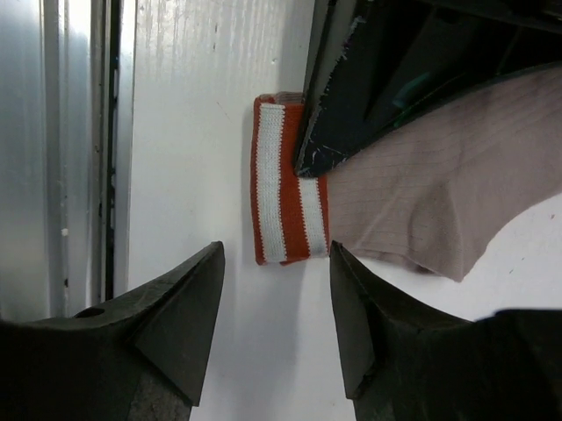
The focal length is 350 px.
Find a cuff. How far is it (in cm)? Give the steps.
Pixel: (285, 184)
Endpoints: (285, 93), (291, 261)
Span in pixels = sqrt((291 - 285)^2 + (261 - 93)^2) = 168 px
Actual span: about 7.8 cm
Distance from the camera = focal length * actual span / span in pixels = 350 * 7.8 / 168 = 16.2 cm
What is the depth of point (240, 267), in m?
0.179
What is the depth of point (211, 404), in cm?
19.5
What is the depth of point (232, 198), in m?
0.170
